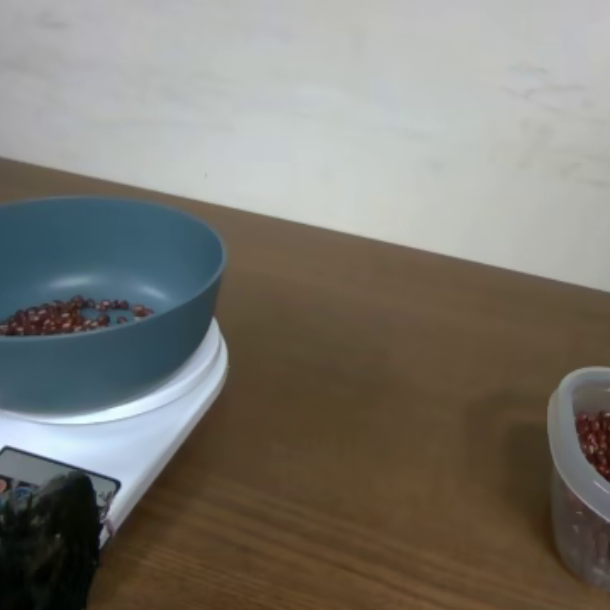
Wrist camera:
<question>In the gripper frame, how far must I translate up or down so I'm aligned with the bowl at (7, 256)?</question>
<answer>Down: 1.8 in</answer>
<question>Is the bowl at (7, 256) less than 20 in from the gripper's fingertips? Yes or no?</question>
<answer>Yes</answer>
